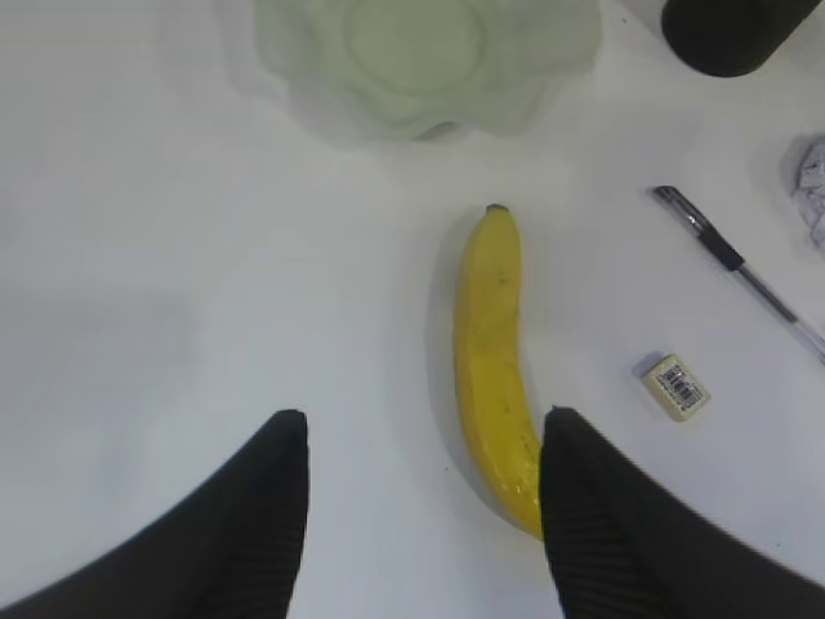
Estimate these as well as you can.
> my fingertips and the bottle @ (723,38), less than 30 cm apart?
no
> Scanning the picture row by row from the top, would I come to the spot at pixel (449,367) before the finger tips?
Yes.
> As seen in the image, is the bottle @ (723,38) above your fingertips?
Yes.
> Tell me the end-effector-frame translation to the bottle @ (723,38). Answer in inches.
Go 7.6 in to the right, 3.0 in up and 13.2 in forward.
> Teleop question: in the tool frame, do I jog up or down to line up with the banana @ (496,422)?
Go down.
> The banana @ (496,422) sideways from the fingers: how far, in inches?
That's 1.5 in to the right.
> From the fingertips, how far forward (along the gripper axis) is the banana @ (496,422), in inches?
About 6.7 in along the axis.
